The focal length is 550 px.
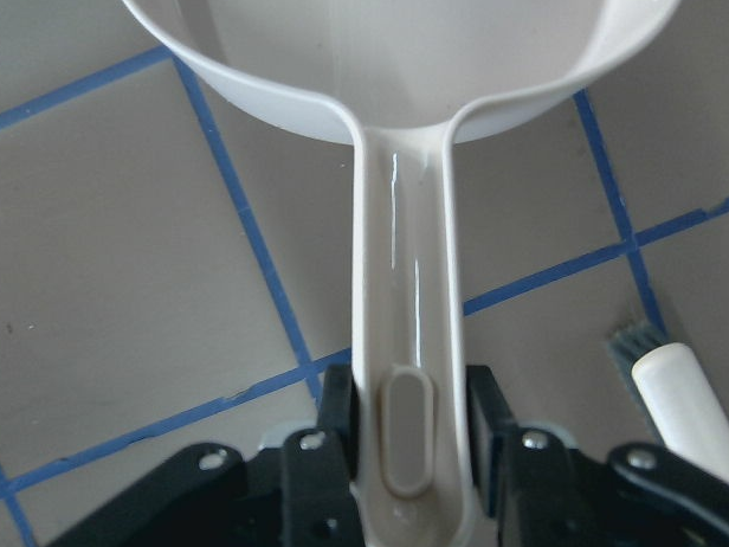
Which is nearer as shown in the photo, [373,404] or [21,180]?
[373,404]

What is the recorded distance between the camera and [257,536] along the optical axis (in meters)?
0.106

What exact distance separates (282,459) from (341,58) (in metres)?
0.179

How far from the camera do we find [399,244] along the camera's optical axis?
16.1cm

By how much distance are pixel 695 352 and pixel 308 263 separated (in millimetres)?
277

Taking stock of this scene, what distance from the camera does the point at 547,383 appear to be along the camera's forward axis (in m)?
0.382

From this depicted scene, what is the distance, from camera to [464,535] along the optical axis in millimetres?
134

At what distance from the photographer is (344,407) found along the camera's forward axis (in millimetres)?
127

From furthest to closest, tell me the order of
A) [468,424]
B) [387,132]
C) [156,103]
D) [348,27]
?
[156,103] → [348,27] → [387,132] → [468,424]

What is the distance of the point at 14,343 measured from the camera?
1.250 feet

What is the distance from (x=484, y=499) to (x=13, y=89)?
411 millimetres

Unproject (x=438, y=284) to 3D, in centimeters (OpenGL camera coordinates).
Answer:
(2.1, -0.3, -15.5)

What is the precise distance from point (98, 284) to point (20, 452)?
0.131 meters

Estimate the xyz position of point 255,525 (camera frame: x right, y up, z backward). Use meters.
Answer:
(-0.021, -0.048, -0.105)

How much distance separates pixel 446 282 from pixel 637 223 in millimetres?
284

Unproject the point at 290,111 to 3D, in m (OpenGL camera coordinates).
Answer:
(-0.023, 0.050, -0.170)

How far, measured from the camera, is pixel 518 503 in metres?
0.088

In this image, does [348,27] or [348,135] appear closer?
[348,135]

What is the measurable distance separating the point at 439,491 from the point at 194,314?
0.906ft

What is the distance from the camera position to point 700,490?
94 millimetres

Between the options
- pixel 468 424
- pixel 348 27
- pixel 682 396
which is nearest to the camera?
pixel 468 424

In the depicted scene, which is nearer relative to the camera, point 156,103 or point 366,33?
point 366,33

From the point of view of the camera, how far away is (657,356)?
341 millimetres
